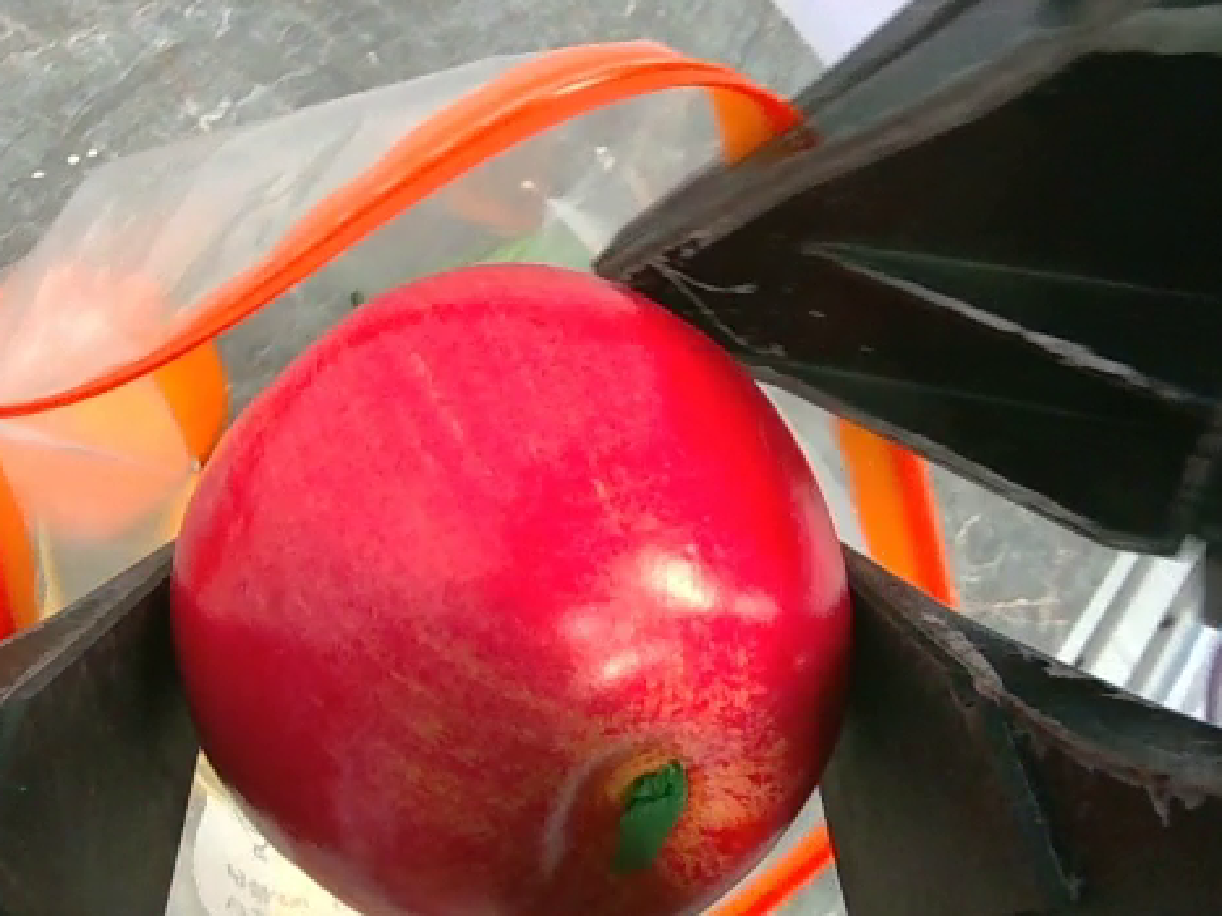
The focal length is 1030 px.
The true width of the red apple at pixel (514, 587) is 6.8 cm.
The red apple at pixel (514, 587) has a depth from the camera of 9.1 cm.
